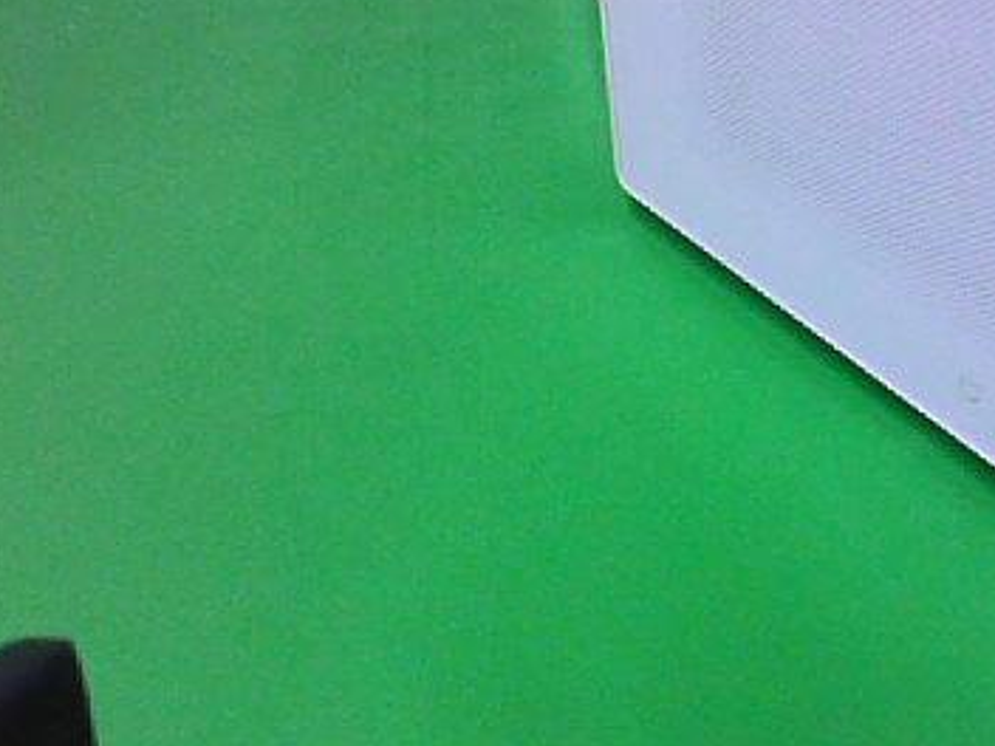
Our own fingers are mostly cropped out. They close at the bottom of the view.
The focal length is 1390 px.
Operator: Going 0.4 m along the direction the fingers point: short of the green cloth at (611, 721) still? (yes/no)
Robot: No
